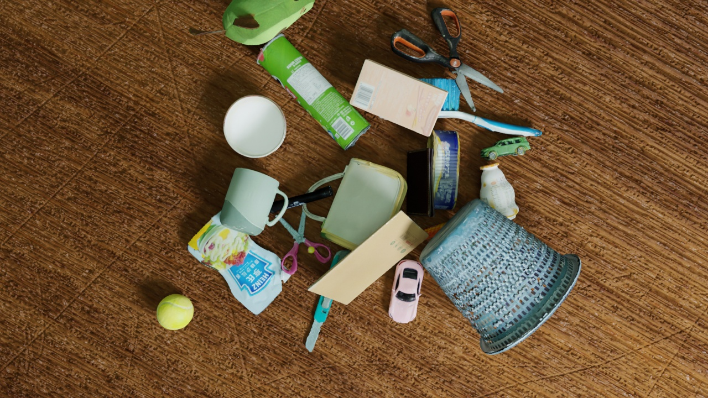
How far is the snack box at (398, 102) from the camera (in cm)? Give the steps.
Edges: (356, 81), (438, 115)
True span across the view: about 15.7 cm
Span in pixels = sqrt((438 - 356)^2 + (115 - 81)^2) = 89 px
Focal length: about 510 px
Depth = focal length * true span / span in pixels = 510 * 15.7 / 89 = 90.0 cm
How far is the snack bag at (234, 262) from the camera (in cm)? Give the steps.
Edges: (205, 224), (276, 296)
True span across the view: about 19.2 cm
Span in pixels = sqrt((276 - 205)^2 + (296 - 224)^2) = 101 px
Depth = focal length * true span / span in pixels = 510 * 19.2 / 101 = 97.0 cm
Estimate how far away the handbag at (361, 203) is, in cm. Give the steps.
Edges: (321, 235), (398, 172)
True span across the view: about 18.6 cm
Span in pixels = sqrt((398 - 321)^2 + (235 - 172)^2) = 99 px
Depth = focal length * true span / span in pixels = 510 * 18.6 / 99 = 95.8 cm
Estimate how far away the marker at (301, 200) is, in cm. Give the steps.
Edges: (270, 208), (332, 189)
True span across the view: about 12.1 cm
Span in pixels = sqrt((332 - 270)^2 + (208 - 189)^2) = 65 px
Depth = focal length * true span / span in pixels = 510 * 12.1 / 65 = 94.9 cm
